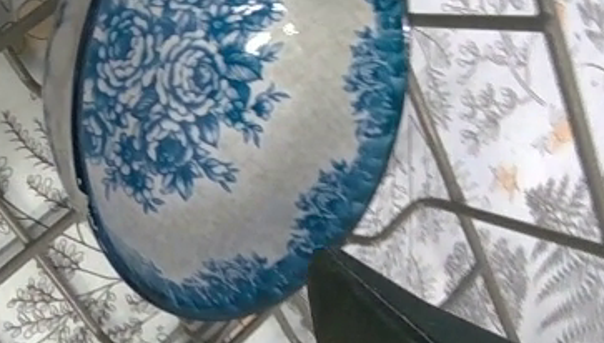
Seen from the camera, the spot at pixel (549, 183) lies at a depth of 0.38 metres.
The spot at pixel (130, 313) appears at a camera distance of 0.24 metres.
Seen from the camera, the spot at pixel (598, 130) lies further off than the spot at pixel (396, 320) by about 0.30 metres.
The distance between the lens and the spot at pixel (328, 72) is 0.22 metres.
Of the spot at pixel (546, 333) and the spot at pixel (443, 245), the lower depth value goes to the spot at pixel (443, 245).
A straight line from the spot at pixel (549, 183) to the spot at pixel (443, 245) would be 0.08 metres long.
